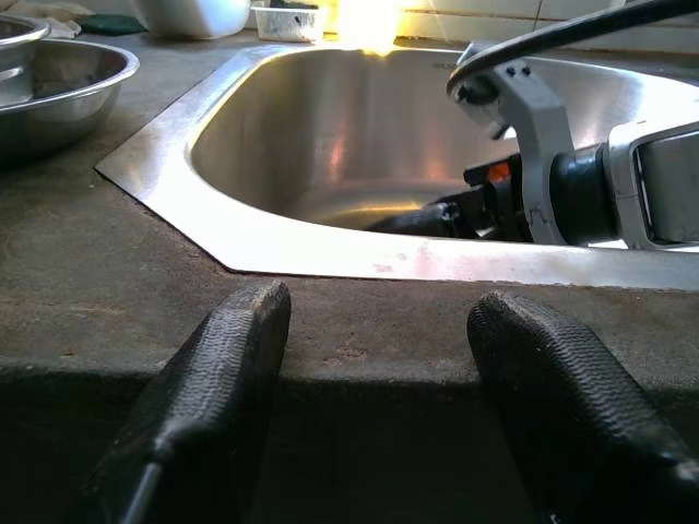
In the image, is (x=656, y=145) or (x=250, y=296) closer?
(x=250, y=296)

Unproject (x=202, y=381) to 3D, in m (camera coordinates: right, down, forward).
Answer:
(-0.021, 0.016, 0.063)

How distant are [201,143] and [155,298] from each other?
135 mm

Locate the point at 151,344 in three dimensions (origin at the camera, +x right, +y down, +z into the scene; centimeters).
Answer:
(-4.3, 1.7, 9.6)

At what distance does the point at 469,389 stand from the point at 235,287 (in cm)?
6.2

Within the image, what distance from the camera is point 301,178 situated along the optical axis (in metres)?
0.500

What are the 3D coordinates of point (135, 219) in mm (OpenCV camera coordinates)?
(-69, -15, 142)

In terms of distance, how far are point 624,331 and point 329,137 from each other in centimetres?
45.8

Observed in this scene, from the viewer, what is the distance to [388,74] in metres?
0.531

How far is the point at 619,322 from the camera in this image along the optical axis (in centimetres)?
11.1

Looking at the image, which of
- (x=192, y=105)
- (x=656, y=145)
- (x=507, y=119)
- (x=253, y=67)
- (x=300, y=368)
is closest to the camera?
(x=300, y=368)

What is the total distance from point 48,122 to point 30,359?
0.115 meters

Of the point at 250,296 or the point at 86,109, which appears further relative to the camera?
the point at 86,109

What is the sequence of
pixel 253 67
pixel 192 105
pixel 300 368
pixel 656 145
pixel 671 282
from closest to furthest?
pixel 300 368 < pixel 671 282 < pixel 656 145 < pixel 192 105 < pixel 253 67

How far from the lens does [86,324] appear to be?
10.0 cm

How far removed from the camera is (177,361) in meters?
0.068

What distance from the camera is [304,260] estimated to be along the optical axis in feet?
0.415

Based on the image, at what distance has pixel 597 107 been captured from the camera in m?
0.512

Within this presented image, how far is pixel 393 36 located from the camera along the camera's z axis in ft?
1.766

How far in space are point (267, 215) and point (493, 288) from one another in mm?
75

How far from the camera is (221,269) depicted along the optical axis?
0.399 ft

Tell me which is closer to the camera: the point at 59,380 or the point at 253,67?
the point at 59,380

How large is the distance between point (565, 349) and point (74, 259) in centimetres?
12.2
